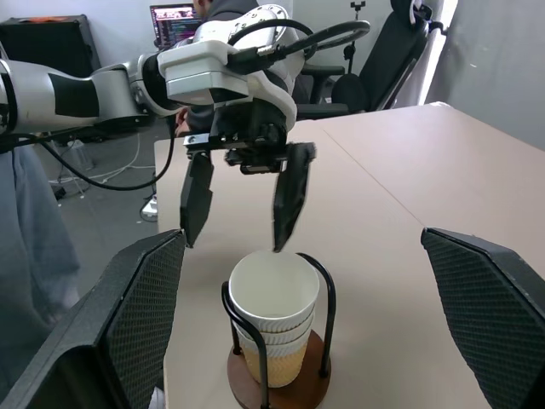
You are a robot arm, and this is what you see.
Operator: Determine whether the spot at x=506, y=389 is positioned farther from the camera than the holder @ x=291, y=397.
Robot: no
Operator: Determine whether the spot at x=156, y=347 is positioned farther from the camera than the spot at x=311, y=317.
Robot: no
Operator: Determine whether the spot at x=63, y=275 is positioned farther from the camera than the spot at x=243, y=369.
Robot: yes
